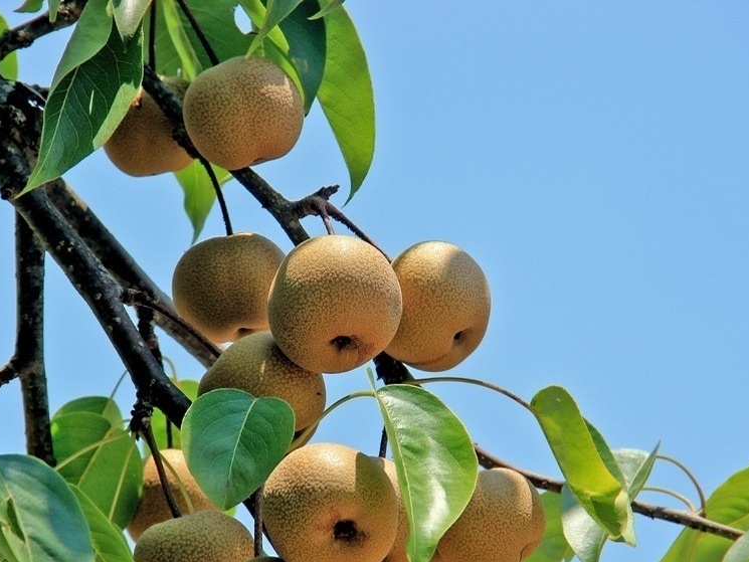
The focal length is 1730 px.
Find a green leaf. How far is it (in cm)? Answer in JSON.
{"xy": [427, 466], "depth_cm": 86.2}
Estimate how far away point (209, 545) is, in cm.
95.5
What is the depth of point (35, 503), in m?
0.792
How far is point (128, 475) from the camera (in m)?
1.090
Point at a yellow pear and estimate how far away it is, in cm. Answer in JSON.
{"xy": [329, 512], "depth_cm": 89.9}
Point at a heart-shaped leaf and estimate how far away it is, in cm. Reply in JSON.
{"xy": [234, 442], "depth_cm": 87.4}
